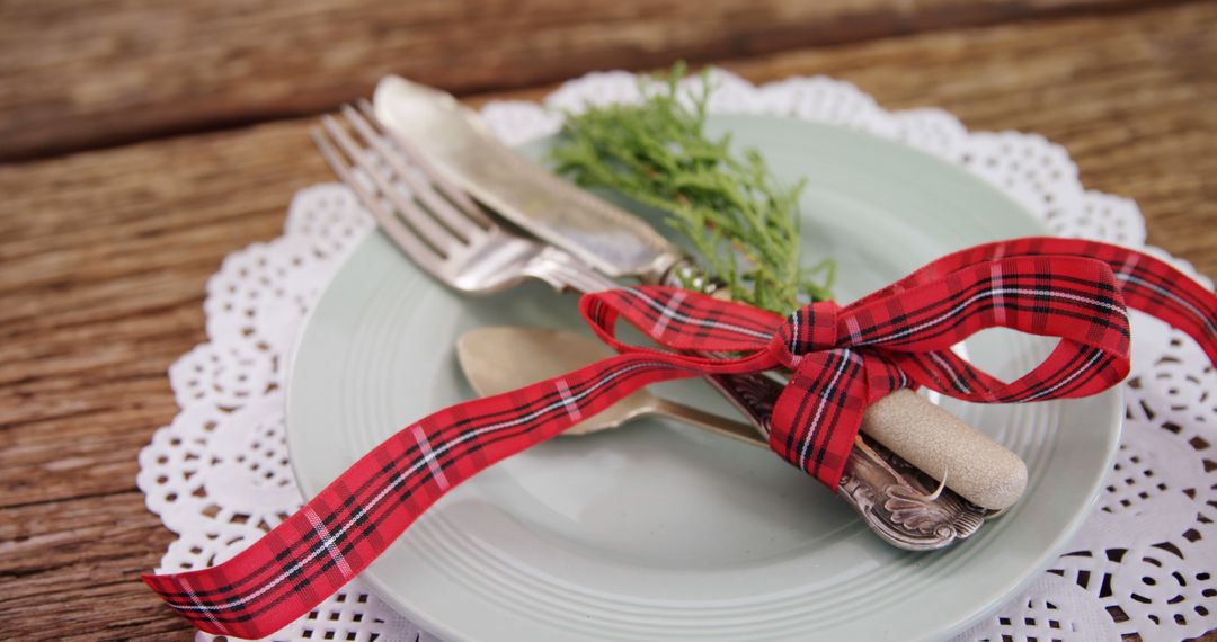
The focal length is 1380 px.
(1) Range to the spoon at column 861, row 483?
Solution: 0.282 meters.
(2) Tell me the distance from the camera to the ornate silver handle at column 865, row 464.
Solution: 0.283 meters.
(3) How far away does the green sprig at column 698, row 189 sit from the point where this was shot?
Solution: 0.353 meters.
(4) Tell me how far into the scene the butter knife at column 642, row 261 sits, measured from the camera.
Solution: 0.338 meters.
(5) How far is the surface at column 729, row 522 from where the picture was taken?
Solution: 0.296 meters.
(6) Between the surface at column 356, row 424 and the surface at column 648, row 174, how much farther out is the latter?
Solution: 0.057 meters.
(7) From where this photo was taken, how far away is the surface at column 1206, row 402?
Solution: 0.318 meters.
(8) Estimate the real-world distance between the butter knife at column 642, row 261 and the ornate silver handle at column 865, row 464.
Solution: 0.084 meters.
